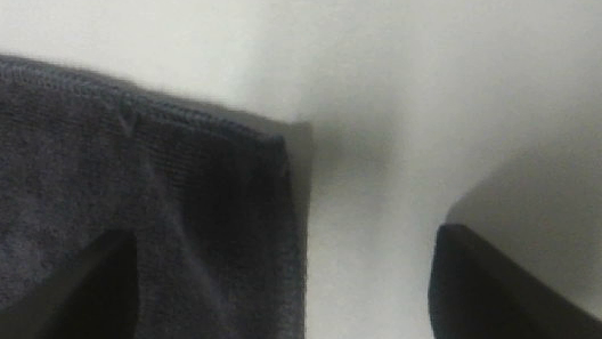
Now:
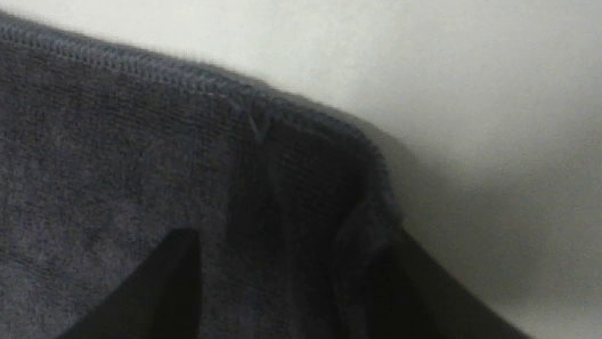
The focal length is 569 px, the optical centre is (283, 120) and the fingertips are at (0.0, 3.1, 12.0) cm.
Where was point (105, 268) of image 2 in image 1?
[17, 259]
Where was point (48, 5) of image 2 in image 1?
out of view
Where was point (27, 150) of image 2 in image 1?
out of view
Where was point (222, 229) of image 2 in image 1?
[109, 216]
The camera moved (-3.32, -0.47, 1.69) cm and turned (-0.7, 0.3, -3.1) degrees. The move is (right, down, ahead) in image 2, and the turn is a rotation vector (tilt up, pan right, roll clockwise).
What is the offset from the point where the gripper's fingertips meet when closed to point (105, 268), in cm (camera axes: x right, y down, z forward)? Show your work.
In image 1: (17, 259)
Lens distortion: small
Corrected for the turn = (17, 259) rotated by (0.7, -0.3, 3.1) degrees = (7, 237)
Shift in x = 7 − 105 = -98 px
Pixels from centre = 7 − 283 = -276 px
Depth = (focal length × move right − pixels from centre × move ahead) / shift = (569 × (-3.32) − (-276) × 1.69) / (-98) = (-1889.08 − (-466.44)) / (-98) = -1422.64 / (-98) = 14.5 cm
Right of the camera = (x − centre x) × depth / focal length = (105 − 283) × 14.5 / 569 = -4.5 cm
Down from the camera = (y − centre y) × depth / focal length = (268 − 120) × 14.5 / 569 = 3.8 cm
From the fingertips = (right, down, depth) − fingertips = (-4.5, 3.8, 14.5) − (0.0, 3.1, 12.0) = (-4.5, 0.7, 2.5) cm
Between the fingers? no
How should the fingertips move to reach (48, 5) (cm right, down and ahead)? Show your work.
In image 1: out of view, so can't triangulate
Estimated depth ≈ 13.8 cm
Right of the camera = (x − centre x) × depth / focal length = (48 − 283) × 13.8 / 569 = -5.7 cm
Down from the camera = (y − centre y) × depth / focal length = (5 − 120) × 13.8 / 569 = -2.8 cm
From the fingertips = (right, down, depth) − fingertips = (-5.7, -2.8, 13.8) − (0.0, 3.1, 12.0) = (-5.7, -5.9, 1.8) cm
Between the fingers? no
